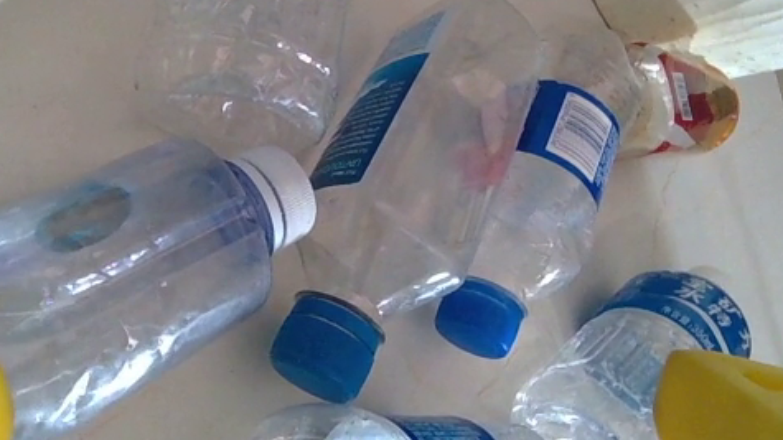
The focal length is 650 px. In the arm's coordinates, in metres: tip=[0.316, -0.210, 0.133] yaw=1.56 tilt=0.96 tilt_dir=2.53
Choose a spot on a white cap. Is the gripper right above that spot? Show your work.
White cap: pixel (281, 180)
Where the gripper would land: (139, 372)
Gap right in the image ≈ 0.040 m
Gap up in the image ≈ 0.051 m
Image right, in the arm's axes = (cos(yaw), sin(yaw)) = (cos(1.56), sin(1.56)) = (0.011, 1.000)
Image up, in the arm's axes = (-sin(yaw), cos(yaw)) = (-1.000, 0.011)
Move = gap right × image right + gap up × image up = 0.040 × (0.011, 1.000) + 0.051 × (-1.000, 0.011) = (-0.051, 0.041) m
New position = tip + move = (0.316, -0.210) + (-0.051, 0.041) = (0.265, -0.169) m
Length of the move = √((-0.051)² + 0.041²) = 0.065 m
Lined up (within 0.02 m)? 0.065 ≥ 0.02, so no
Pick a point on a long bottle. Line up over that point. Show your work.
Long bottle: pixel (409, 170)
Where the gripper would land: (139, 372)
Gap right in the image ≈ 0.083 m
Gap up in the image ≈ 0.059 m
Image right, in the arm's axes = (cos(yaw), sin(yaw)) = (cos(1.56), sin(1.56)) = (0.011, 1.000)
Image up, in the arm's axes = (-sin(yaw), cos(yaw)) = (-1.000, 0.011)
Move = gap right × image right + gap up × image up = 0.083 × (0.011, 1.000) + 0.059 × (-1.000, 0.011) = (-0.058, 0.084) m
New position = tip + move = (0.316, -0.210) + (-0.058, 0.084) = (0.258, -0.126) m
Length of the move = √((-0.058)² + 0.084²) = 0.102 m
Lined up already (within 0.02 m)? 0.102 ≥ 0.02, so no
